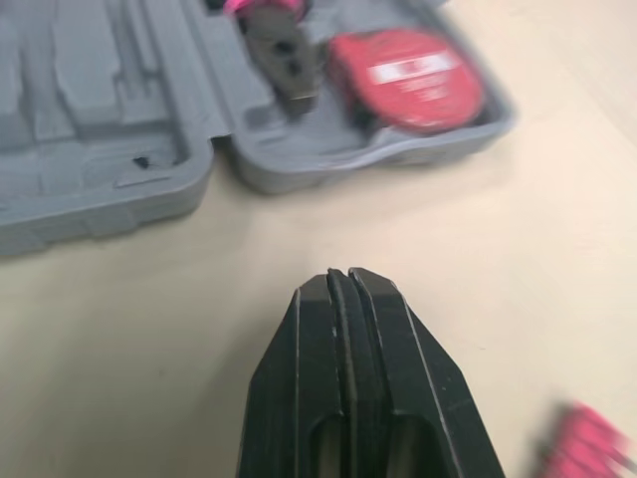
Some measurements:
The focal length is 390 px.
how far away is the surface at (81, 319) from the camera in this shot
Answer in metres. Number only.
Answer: 0.115
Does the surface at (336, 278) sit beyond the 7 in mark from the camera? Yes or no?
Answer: no
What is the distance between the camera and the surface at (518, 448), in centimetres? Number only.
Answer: 12.5
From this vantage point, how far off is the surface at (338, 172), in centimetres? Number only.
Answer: 13.8
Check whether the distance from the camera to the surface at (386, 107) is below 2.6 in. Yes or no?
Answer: no
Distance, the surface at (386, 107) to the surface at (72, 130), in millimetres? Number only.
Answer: 111
